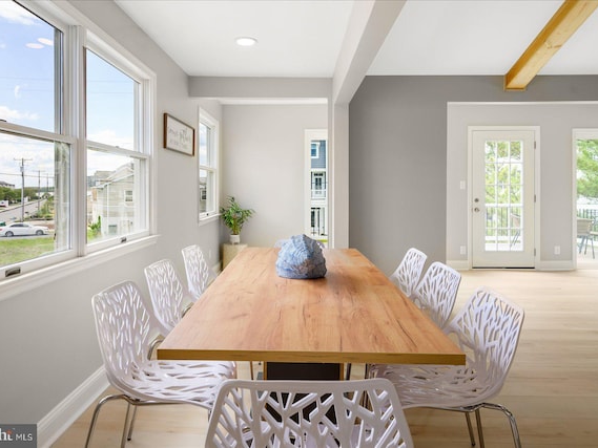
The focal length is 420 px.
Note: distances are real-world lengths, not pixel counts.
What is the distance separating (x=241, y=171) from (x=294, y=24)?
3312 millimetres

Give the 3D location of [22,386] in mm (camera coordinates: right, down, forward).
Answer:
(-1187, 700, 1813)

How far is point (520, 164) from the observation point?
6.20m

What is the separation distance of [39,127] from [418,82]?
352cm

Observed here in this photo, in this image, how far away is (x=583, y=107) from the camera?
20.1 feet

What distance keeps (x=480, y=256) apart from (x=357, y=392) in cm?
601

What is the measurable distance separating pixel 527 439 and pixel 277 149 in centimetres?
490

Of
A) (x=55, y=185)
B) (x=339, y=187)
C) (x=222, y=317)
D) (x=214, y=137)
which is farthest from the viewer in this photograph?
(x=214, y=137)

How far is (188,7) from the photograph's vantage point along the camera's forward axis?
2825 mm

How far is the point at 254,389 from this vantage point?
0.89 meters

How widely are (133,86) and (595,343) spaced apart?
4102mm

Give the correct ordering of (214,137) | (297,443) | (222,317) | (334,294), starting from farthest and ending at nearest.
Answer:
(214,137)
(334,294)
(222,317)
(297,443)

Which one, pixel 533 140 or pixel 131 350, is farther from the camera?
pixel 533 140

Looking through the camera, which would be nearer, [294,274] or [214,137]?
[294,274]

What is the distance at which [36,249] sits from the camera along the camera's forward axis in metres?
2.01

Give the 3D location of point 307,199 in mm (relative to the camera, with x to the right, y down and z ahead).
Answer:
(125, -357, 6234)

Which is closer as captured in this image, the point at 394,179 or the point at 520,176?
the point at 394,179

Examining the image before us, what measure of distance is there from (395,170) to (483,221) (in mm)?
2677

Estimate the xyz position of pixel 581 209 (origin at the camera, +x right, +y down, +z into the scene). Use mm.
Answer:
(4370, -227, 6491)

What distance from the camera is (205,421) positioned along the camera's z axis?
84.2 inches

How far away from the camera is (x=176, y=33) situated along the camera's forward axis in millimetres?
3246

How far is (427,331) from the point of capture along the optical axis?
52.0 inches

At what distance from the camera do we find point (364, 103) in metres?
4.33
